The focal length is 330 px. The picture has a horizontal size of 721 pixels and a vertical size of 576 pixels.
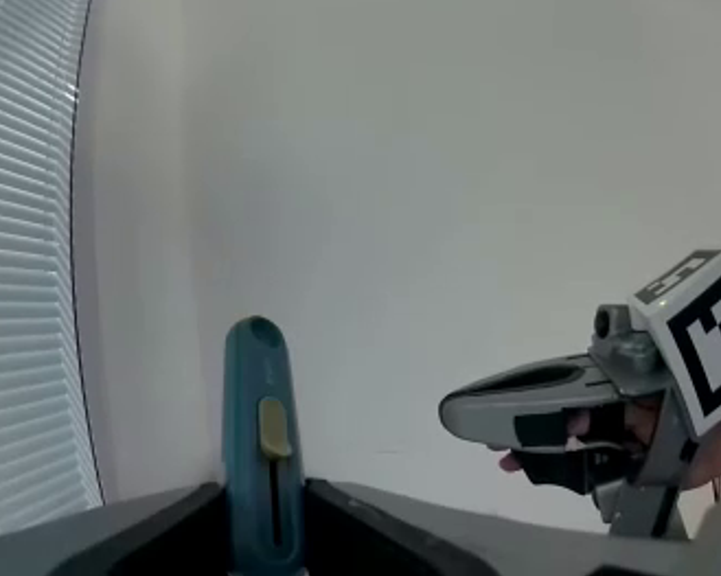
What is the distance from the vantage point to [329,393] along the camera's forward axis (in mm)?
599

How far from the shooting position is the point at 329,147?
63.1 centimetres

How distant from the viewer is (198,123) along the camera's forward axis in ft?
2.18

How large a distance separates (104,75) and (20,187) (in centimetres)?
29.1

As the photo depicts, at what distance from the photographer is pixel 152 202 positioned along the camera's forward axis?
53.6 centimetres

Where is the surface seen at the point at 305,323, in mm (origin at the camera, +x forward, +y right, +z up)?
(612, -100, -65)

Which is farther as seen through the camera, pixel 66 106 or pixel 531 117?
pixel 531 117

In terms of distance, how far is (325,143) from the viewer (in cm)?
63.2

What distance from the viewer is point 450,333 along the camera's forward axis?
589 millimetres

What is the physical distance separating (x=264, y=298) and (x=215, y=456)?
37.7 centimetres

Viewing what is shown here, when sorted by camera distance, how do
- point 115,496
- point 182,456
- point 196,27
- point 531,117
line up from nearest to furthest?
point 115,496, point 182,456, point 531,117, point 196,27

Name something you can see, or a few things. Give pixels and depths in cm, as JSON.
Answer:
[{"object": "teal utility knife", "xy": [261, 436], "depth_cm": 9.8}]

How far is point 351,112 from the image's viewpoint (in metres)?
0.63

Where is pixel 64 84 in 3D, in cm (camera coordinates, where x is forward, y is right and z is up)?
(34.6, -42.7, 34.7)

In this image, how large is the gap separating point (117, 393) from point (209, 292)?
29.6cm

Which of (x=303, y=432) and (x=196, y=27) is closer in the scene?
(x=303, y=432)

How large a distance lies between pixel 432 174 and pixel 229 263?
424 mm

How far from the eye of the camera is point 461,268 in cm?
59.7
